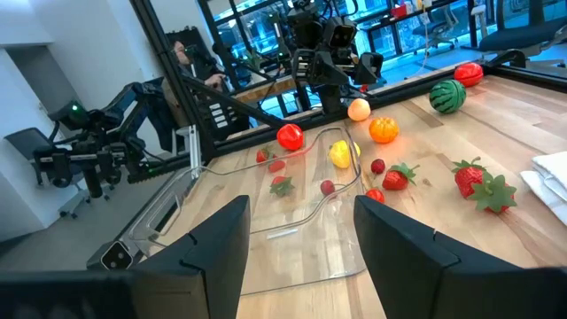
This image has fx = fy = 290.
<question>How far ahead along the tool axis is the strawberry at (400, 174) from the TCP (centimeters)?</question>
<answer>26.0</answer>
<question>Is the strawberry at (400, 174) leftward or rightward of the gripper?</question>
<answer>right</answer>
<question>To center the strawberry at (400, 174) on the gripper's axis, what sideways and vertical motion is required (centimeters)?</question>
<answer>right 15.1 and down 10.0</answer>
